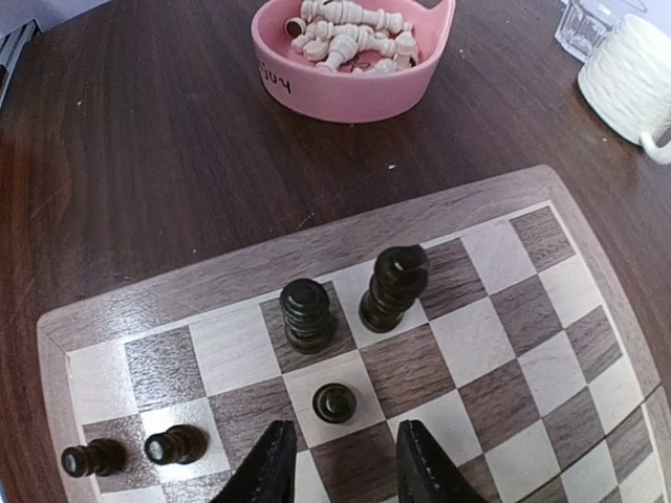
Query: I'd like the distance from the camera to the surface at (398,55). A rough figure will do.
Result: ~20 centimetres.
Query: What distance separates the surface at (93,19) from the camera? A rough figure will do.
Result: ~27 centimetres.
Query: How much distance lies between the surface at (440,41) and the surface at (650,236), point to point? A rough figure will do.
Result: ~21 centimetres.
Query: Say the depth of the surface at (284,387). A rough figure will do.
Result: ~12 centimetres.
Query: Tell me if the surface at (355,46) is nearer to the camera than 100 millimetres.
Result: Nope.
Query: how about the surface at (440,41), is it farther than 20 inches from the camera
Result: Nope.
